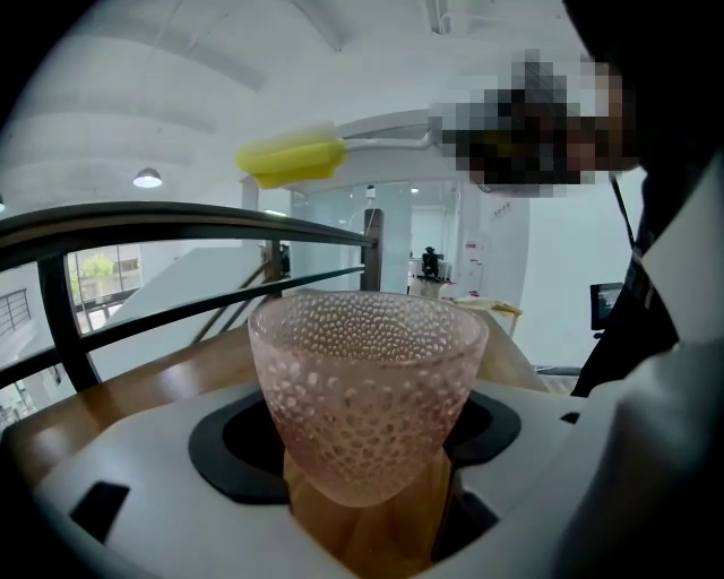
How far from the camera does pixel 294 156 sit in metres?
0.102

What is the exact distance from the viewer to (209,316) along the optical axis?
4.841 feet

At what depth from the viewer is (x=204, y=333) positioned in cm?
140.4

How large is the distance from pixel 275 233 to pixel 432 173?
340.0cm

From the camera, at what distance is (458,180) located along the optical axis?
8.373ft

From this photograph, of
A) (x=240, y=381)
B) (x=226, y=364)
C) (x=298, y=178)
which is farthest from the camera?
(x=226, y=364)

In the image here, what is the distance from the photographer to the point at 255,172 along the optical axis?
4.13 inches

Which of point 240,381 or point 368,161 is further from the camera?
point 368,161

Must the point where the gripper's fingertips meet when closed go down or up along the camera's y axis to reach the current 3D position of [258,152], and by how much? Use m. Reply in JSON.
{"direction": "up", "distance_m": 0.159}

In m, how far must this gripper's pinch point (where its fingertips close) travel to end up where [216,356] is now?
0.322

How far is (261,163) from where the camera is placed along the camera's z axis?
0.329ft

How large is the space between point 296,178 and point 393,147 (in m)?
0.085

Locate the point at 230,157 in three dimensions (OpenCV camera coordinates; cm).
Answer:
(-230.5, -238.9, 212.4)

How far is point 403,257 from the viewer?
337.9cm

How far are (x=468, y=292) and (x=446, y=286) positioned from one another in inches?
24.60

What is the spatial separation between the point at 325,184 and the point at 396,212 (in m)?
1.770

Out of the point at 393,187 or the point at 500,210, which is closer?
the point at 500,210

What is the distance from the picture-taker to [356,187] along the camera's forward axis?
3.404 meters

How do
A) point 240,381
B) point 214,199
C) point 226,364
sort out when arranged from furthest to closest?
point 214,199 → point 226,364 → point 240,381

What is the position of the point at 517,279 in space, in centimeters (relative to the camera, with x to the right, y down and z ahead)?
(140.6, -10.4, 120.1)

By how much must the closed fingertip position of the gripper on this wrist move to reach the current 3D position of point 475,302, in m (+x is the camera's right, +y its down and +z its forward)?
(0.698, 0.014, 0.813)

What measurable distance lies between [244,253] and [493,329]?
2.399 metres

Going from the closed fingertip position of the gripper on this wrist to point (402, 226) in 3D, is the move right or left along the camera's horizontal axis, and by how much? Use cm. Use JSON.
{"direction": "right", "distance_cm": 84.3}

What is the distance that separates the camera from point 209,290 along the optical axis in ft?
4.867

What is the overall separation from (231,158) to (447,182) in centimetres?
400.7

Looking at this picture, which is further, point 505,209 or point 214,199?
point 214,199

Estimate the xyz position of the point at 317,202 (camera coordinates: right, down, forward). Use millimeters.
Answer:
(-1043, -2185, 3864)
